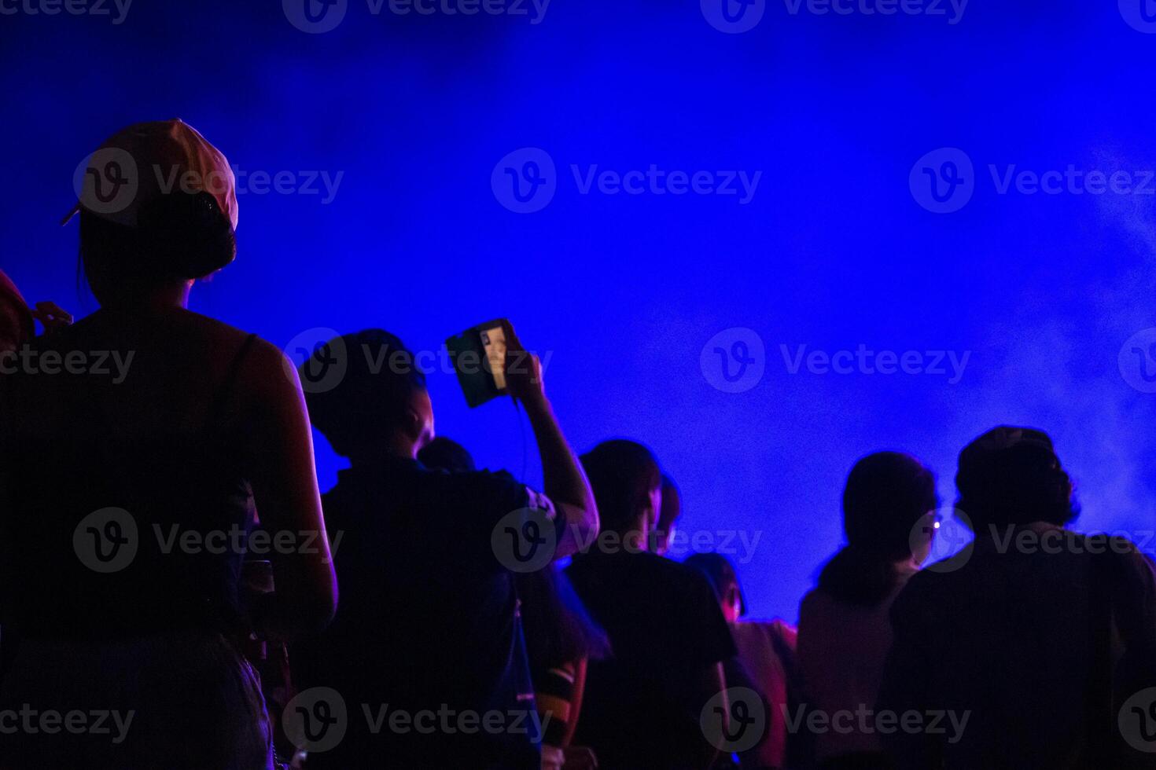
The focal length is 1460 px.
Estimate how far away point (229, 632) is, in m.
1.76
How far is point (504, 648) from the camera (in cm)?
229.6
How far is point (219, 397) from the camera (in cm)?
176.9
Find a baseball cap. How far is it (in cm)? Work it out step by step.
Pixel: (152, 171)
Endpoints: (74, 180), (226, 162)
Apparent size = √((226 - 74)² + (180 - 162)²) = 153 px
Actual size ≈ 20.0 cm
Depth = focal length · actual size / apparent size = 1460 · 20.0 / 153 = 190.8 cm
